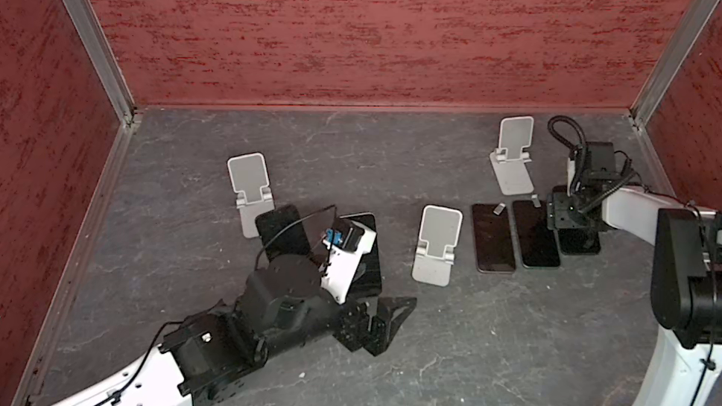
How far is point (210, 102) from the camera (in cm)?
126.7
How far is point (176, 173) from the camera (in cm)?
112.2
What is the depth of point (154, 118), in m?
1.221
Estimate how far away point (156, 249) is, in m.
1.009
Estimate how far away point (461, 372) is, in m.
0.870
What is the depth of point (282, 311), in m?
0.534
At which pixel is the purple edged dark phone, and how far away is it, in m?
(493, 244), 1.008 m
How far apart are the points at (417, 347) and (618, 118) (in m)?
0.722
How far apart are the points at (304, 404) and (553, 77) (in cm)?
84.0
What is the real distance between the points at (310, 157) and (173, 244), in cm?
32.4
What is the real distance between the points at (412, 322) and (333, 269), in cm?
35.2
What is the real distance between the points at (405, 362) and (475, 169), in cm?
43.3
